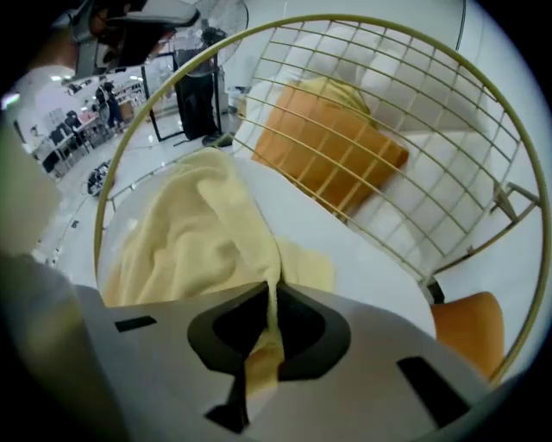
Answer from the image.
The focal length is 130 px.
Estimate the camera's range to point x=216, y=139. Answer in mm.
=> I'd estimate 1164 mm.
Estimate the camera's range to point x=185, y=130. Answer in mm.
=> Point x=185, y=130 sits about 1150 mm away.
In the actual world, point x=185, y=130 is how far from point x=184, y=122? Answer in mm.
=> My estimate is 100 mm.
If I drew a straight line from point x=216, y=139 to point x=215, y=136, how long would it be? Answer in mm.
=> Straight line: 68 mm.
